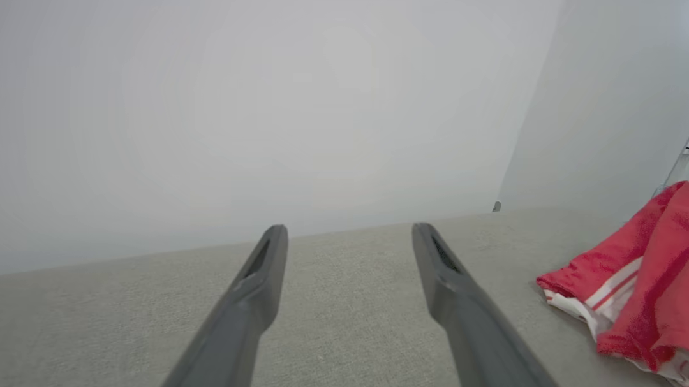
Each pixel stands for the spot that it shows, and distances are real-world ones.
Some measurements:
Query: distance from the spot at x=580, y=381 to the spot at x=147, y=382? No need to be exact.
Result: 31 centimetres
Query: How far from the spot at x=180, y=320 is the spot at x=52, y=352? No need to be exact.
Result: 9 centimetres
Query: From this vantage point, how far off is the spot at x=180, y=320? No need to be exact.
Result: 26 centimetres
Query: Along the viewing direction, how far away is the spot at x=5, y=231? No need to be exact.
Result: 36 centimetres
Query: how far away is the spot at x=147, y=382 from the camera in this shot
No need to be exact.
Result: 21 centimetres
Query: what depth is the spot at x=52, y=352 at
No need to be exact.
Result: 23 centimetres
